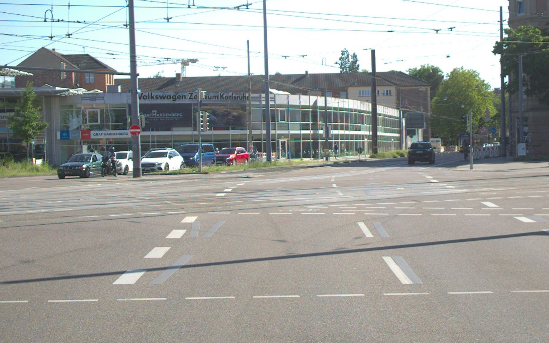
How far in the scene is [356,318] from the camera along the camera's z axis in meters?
9.97

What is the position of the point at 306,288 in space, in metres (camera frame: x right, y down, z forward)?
(0.36, 1.30, 11.91)

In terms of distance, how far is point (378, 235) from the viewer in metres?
18.6

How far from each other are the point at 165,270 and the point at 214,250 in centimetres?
259

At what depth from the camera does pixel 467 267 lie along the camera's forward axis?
1409 centimetres

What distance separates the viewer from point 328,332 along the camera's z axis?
9.10 metres

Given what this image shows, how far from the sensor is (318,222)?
20919mm

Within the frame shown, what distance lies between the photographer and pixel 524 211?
24.0 metres

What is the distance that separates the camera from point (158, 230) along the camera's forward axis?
1941 cm

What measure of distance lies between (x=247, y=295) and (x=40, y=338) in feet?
9.88

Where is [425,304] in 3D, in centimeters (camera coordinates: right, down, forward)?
(152, 133, 1073)

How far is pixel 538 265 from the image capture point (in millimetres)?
14342

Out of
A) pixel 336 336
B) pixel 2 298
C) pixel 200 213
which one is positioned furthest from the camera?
pixel 200 213

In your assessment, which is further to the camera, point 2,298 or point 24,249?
point 24,249

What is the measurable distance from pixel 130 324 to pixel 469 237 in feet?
32.3

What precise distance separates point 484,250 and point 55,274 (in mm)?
6474

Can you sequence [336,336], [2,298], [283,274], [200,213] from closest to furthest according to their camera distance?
[336,336], [2,298], [283,274], [200,213]

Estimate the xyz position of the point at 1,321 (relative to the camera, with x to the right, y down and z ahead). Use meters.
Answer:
(-2.48, 1.35, 9.73)

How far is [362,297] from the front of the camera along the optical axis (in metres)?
11.2

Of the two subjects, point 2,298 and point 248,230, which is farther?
point 248,230

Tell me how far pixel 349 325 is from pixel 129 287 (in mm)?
3597

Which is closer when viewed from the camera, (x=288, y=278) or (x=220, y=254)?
(x=288, y=278)

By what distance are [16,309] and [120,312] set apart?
1.01 metres
